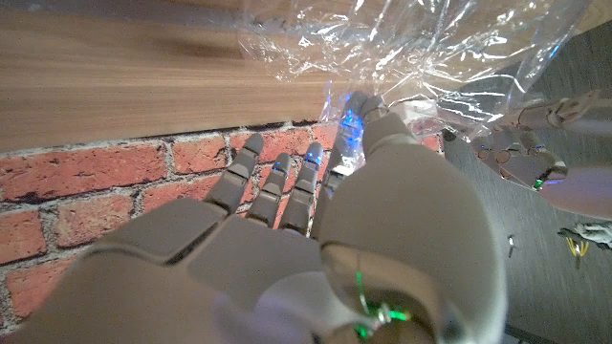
Which is at a greater distance from the camera, the spot at pixel <256, 92> or the spot at pixel <523, 280>? Use a full sentence.
Between the spot at pixel <256, 92> and the spot at pixel <523, 280>, the object deeper in the scene is the spot at pixel <523, 280>.

Let me check the distance from the spot at pixel <296, 127> to the spot at pixel <523, 280>. Use a full sentence.
Measured in 3D, the distance from the spot at pixel <296, 127> to the spot at pixel <523, 280> is 187.3 cm.

Which has the lower depth value, the spot at pixel <170, 153> or the spot at pixel <535, 239>? Use a full sentence.
For the spot at pixel <170, 153> versus the spot at pixel <535, 239>, closer to the camera is the spot at pixel <170, 153>.

